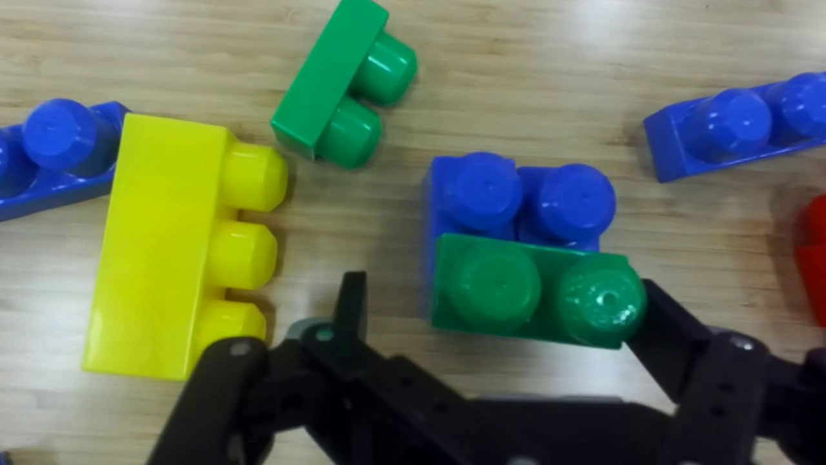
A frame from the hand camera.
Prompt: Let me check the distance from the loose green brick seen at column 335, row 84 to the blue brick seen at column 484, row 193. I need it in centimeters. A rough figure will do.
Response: 7 cm

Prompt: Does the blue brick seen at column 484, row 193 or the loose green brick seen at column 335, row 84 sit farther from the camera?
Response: the loose green brick

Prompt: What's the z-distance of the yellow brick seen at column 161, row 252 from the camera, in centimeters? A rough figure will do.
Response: 17 cm

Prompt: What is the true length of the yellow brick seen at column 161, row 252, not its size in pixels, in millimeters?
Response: 94 mm

